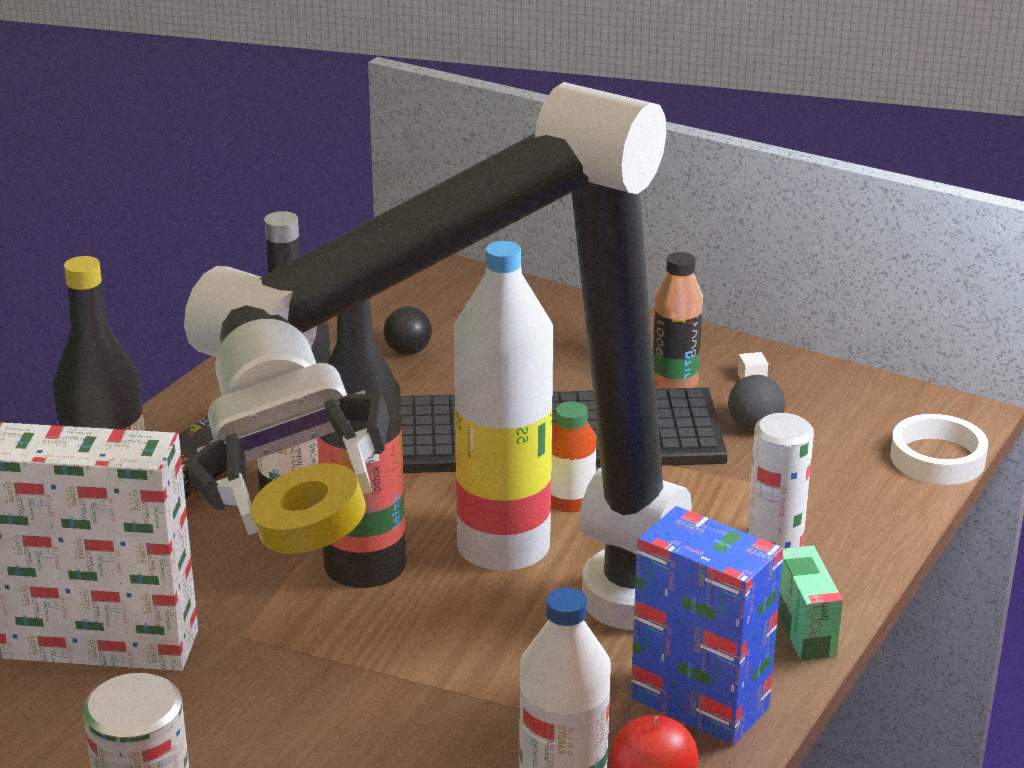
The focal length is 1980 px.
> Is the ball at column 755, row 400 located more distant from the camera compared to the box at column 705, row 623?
yes
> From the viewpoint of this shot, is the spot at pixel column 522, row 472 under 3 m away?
yes
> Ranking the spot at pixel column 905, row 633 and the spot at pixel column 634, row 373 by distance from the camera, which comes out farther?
the spot at pixel column 905, row 633
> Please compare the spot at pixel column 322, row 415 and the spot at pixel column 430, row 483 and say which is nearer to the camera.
the spot at pixel column 322, row 415
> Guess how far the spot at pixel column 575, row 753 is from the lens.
1.50 m
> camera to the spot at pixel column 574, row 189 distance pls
1.48 m
